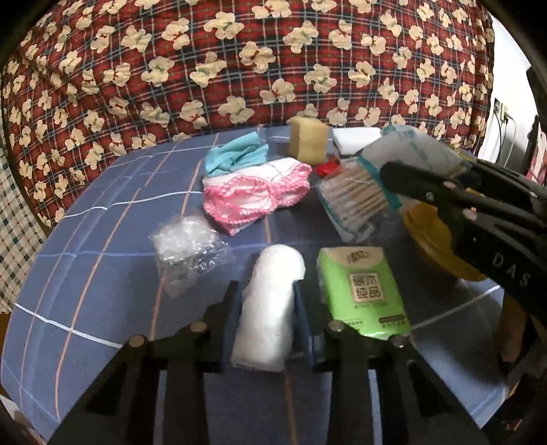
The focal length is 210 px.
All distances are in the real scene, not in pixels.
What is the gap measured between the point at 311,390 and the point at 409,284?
11.0 cm

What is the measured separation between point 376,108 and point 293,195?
44.7 cm

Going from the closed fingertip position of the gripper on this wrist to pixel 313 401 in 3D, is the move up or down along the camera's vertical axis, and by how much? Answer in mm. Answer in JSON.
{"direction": "down", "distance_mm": 58}

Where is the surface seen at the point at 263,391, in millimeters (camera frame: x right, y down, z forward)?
(-3, 89, 94)

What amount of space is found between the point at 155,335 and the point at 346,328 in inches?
4.80

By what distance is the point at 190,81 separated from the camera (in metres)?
0.32

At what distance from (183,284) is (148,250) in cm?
6.1

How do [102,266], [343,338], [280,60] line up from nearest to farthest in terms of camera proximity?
[343,338]
[102,266]
[280,60]

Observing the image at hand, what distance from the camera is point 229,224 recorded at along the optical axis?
0.17 metres

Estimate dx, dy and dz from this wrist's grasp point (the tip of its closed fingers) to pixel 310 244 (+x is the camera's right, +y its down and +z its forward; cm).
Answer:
(3.7, -2.6, 4.4)

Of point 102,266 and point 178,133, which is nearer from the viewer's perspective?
point 102,266

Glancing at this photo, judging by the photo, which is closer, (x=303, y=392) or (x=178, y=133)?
(x=303, y=392)

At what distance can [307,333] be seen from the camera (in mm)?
78

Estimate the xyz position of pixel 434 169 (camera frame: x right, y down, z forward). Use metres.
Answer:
(0.096, -0.037, 0.088)

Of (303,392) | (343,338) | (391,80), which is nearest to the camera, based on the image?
(343,338)

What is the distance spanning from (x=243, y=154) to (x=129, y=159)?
0.35m

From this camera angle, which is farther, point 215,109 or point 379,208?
point 215,109

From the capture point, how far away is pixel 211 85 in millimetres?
339

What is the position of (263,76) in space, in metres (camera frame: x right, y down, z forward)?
(-0.009, -0.324, 0.342)

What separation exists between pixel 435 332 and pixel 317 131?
0.852 ft

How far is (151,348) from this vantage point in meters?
0.07

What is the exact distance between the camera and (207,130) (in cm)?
42.6

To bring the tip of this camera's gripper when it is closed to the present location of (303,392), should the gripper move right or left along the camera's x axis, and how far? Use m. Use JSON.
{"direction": "right", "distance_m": 0.021}

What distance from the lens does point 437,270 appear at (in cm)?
13.5

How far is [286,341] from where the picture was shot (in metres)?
0.10

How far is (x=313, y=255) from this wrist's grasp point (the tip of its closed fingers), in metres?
0.06

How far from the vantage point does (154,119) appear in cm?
38.2
